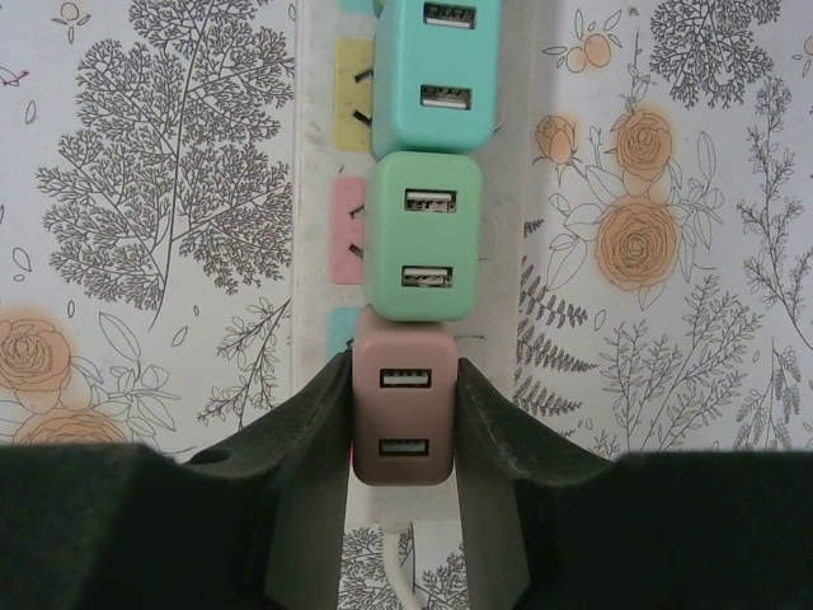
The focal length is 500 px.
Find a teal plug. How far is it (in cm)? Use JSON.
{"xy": [435, 69], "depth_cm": 11.3}
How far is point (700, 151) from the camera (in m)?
0.213
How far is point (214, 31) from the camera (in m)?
0.172
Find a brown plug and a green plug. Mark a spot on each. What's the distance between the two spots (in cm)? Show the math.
Brown plug: pixel (404, 413), depth ≈ 12.3 cm
Green plug: pixel (428, 237), depth ≈ 11.7 cm
Difference across the image ≈ 4.3 cm
Depth difference = 12.3 - 11.7 = 0.6 cm
Straight-line distance = √(difference across the image² + depth difference²) = √(4.3² + 0.6²) = 4.3 cm
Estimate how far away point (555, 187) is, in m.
0.203
